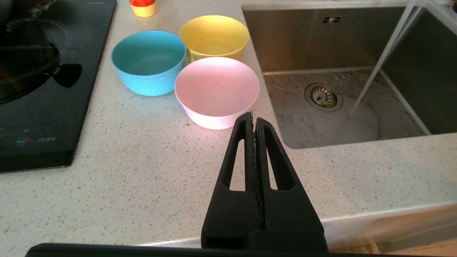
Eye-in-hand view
the pink bowl at <216, 85> is the destination; in depth from the camera, the drain goes closer
toward the yellow bowl at <213, 34>, the camera-relative depth direction for the drain: closer
If the yellow bowl at <213, 34> were picked up and set down at the drain, it would have traveled across the image to the right.
